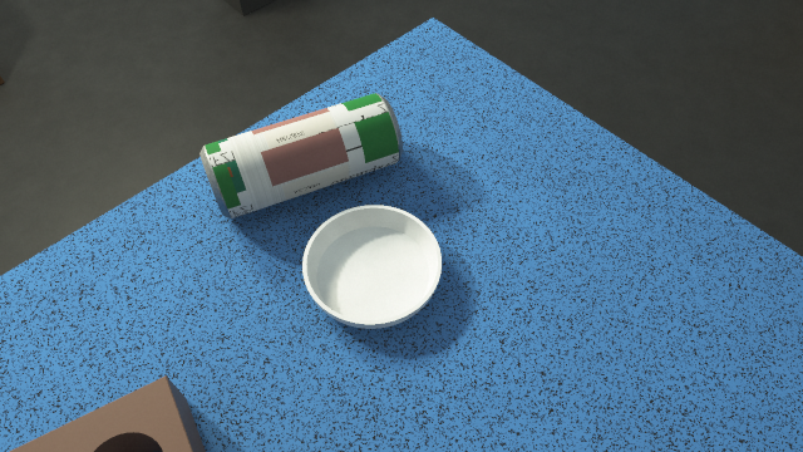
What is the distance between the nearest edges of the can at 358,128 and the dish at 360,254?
Around 1in.
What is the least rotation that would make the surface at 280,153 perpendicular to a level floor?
Around 60 degrees.
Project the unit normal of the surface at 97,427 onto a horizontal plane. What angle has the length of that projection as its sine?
Around 0 degrees.
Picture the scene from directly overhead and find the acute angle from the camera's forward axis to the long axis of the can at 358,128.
Around 66 degrees.
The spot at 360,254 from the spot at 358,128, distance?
Around 3in.
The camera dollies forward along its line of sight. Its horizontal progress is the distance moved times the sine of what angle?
Around 35 degrees.
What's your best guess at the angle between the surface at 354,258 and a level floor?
Around 0 degrees.
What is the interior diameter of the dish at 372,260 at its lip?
Around 3in.
